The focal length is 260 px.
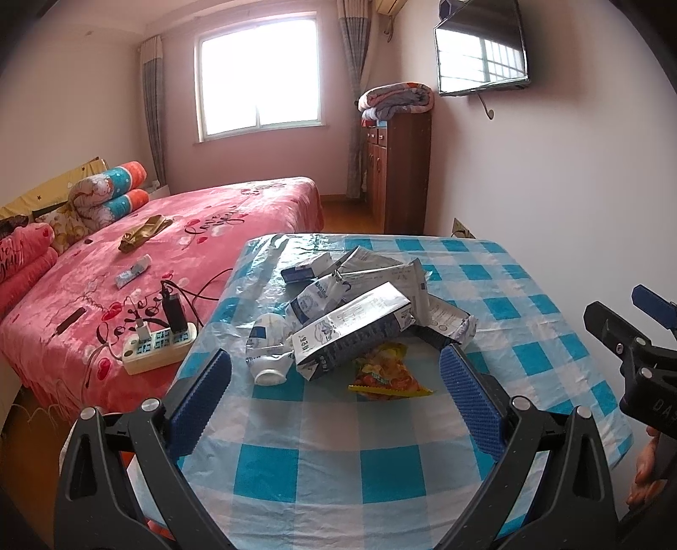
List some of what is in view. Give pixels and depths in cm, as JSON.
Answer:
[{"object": "orange snack wrapper", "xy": [385, 377], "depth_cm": 23.9}, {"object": "white bottle", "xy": [268, 360], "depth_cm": 26.6}]

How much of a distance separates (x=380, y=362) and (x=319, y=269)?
0.185 metres

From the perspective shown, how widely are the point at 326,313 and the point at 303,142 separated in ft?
8.570

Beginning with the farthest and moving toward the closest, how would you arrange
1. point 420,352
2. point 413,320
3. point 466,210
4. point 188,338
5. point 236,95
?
1. point 236,95
2. point 466,210
3. point 188,338
4. point 420,352
5. point 413,320

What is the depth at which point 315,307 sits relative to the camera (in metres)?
0.313

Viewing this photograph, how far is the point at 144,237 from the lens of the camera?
3.033 ft

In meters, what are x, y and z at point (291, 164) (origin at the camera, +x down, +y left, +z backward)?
(-1.196, 0.457, -2.569)

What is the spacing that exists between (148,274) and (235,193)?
0.956 meters

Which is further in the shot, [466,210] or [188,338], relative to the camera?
[466,210]

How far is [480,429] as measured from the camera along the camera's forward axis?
0.221 ft

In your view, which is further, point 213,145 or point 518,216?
point 213,145

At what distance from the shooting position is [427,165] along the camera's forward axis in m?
1.569

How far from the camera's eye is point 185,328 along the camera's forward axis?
0.444m

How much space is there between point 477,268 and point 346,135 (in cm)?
242.9

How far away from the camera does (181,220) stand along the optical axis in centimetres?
110.0

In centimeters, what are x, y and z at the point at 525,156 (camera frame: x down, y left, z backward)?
(-41.2, -65.7, -64.1)

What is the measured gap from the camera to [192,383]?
0.078 meters

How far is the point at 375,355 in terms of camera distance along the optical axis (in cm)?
25.5
